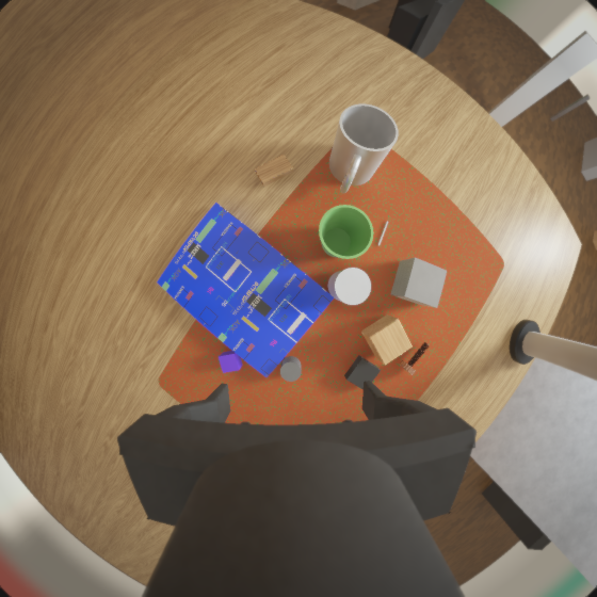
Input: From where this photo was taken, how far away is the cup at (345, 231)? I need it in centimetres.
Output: around 36.4 centimetres
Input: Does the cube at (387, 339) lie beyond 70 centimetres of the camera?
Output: no
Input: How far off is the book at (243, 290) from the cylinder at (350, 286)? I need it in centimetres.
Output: around 14.6 centimetres
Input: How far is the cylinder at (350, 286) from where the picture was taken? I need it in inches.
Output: around 11.9 inches
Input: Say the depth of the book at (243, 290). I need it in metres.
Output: around 0.352 metres
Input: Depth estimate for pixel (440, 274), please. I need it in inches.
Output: around 12.5 inches
